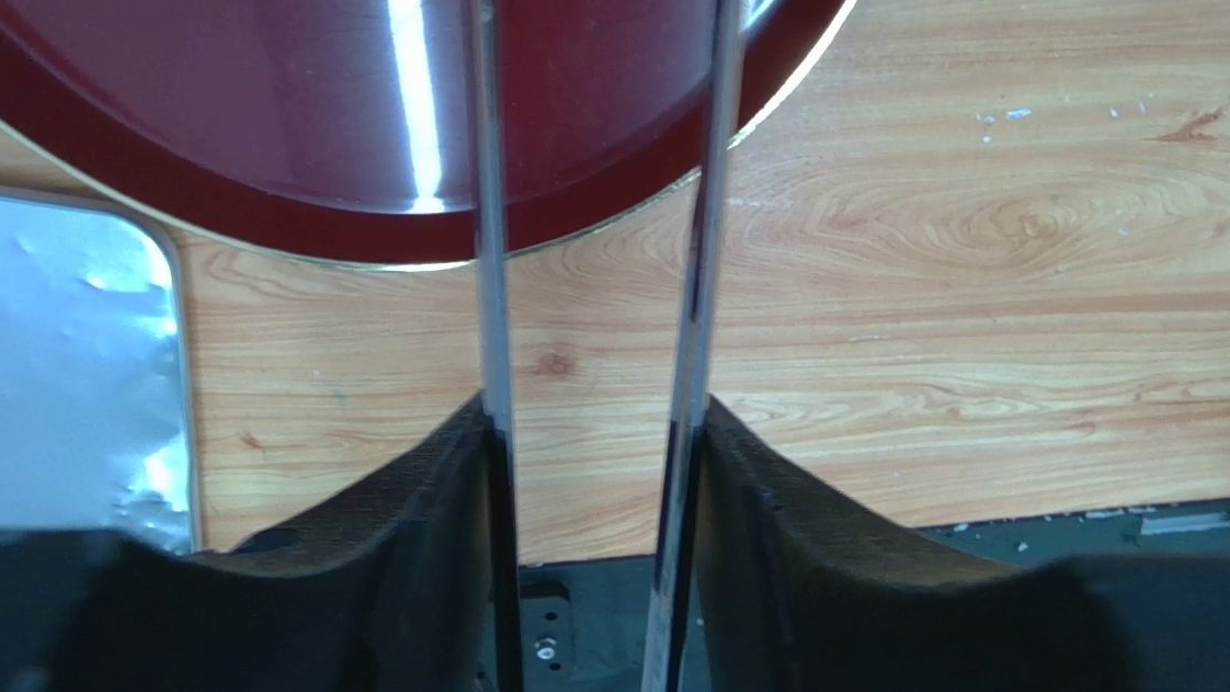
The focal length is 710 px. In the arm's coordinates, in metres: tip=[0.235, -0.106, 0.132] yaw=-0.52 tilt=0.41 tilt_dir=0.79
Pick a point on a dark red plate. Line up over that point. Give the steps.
Dark red plate: pixel (218, 63)
Spot straight below the gripper: (565, 237)
Gap right in the picture ≈ -0.107 m
Gap up in the picture ≈ 0.053 m
Picture right, in the arm's axes = (cos(yaw), sin(yaw)) = (cos(-0.52), sin(-0.52)) = (0.868, -0.497)
Picture up, in the arm's axes = (-sin(yaw), cos(yaw)) = (0.497, 0.868)
Move = gap right × picture right + gap up × picture up = -0.107 × (0.868, -0.497) + 0.053 × (0.497, 0.868) = (-0.067, 0.099) m
Goal = tip + move = (0.235, -0.106) + (-0.067, 0.099) = (0.168, -0.007) m
Length of the move = √((-0.067)² + 0.099²) = 0.120 m
Lined up before the move (within 0.02 m)? 0.120 ≥ 0.02, so no
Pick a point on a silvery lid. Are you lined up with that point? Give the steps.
Silvery lid: pixel (20, 359)
Spot straight below the gripper: (565, 237)
Gap right in the picture ≈ -0.205 m
Gap up in the picture ≈ -0.053 m
Picture right, in the arm's axes = (cos(yaw), sin(yaw)) = (cos(-0.52), sin(-0.52)) = (0.868, -0.497)
Picture up, in the arm's axes = (-sin(yaw), cos(yaw)) = (0.497, 0.868)
Move = gap right × picture right + gap up × picture up = -0.205 × (0.868, -0.497) + (-0.053) × (0.497, 0.868) = (-0.204, 0.056) m
Goal = tip + move = (0.235, -0.106) + (-0.204, 0.056) = (0.031, -0.050) m
Length of the move = √((-0.204)² + 0.056²) = 0.212 m
Lined up (within 0.02 m)? 0.212 ≥ 0.02, so no
